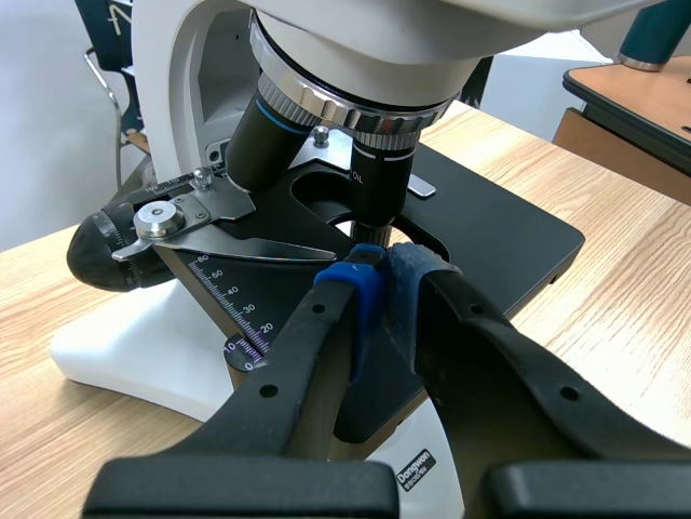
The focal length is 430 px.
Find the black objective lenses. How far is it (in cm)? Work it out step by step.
Location: (282, 130)
Endpoints: (239, 124), (292, 158)
Span in pixels = sqrt((292 - 239)^2 + (158 - 124)^2) = 63 px
Real span: about 2.1 cm
Depth = focal length * real span / span in pixels = 430 * 2.1 / 63 = 14.3 cm
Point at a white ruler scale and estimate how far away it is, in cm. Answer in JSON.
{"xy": [232, 304], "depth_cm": 13.9}
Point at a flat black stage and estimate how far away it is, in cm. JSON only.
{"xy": [486, 227], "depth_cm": 17.7}
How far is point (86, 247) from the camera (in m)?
0.221
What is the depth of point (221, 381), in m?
0.260
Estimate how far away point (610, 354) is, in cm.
36.4
